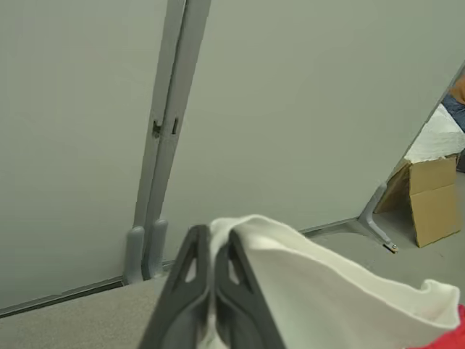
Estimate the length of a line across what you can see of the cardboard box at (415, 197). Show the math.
Real span ≈ 29.3 cm
Opposite edges: (413, 162), (420, 247)
Span in pixels = √((420 - 413)² + (247 - 162)²) = 85 px
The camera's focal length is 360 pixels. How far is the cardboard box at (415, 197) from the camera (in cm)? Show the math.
Depth = focal length × real span / span in pixels = 360 × 29.3 / 85 = 124.1 cm
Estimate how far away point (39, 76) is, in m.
0.422
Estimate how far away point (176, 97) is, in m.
0.537
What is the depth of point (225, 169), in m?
0.696
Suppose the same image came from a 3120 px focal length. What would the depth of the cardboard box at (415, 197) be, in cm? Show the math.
Depth = focal length × real span / span in pixels = 3120 × 29.3 / 85 = 1075.5 cm
